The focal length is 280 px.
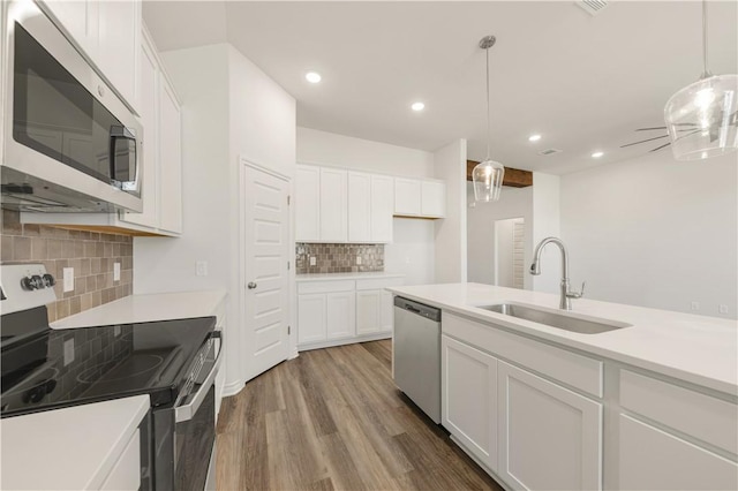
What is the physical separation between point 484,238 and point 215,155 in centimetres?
641

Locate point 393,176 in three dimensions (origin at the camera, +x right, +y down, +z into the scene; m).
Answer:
(0.38, -1.05, 4.20)

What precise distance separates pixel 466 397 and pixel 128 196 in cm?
201

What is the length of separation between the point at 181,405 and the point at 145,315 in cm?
100

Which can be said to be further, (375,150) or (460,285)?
(375,150)

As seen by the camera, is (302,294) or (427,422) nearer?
(427,422)

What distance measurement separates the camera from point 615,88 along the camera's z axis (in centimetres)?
301

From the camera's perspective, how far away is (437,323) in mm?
1864

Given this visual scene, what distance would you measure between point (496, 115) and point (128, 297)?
4.39 metres

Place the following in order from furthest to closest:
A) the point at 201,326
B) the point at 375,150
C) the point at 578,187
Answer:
the point at 578,187
the point at 375,150
the point at 201,326

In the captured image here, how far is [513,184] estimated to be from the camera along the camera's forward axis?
6.18 meters

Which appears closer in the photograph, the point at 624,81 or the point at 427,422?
the point at 427,422

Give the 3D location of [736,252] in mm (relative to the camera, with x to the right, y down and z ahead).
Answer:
(5274, 108, 3951)

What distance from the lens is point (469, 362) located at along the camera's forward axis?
160 cm

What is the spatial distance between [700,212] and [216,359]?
263 inches

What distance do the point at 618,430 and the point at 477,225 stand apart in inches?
265

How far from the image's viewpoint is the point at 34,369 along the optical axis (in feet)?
2.75

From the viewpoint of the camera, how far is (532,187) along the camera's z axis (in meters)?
6.16

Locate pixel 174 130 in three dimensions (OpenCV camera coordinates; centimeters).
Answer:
(-152, -90, 215)

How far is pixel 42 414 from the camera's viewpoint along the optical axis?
61 centimetres

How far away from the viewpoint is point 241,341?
247 cm

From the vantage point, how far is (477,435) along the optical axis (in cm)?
154

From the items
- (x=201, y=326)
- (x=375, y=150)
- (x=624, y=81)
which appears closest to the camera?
(x=201, y=326)
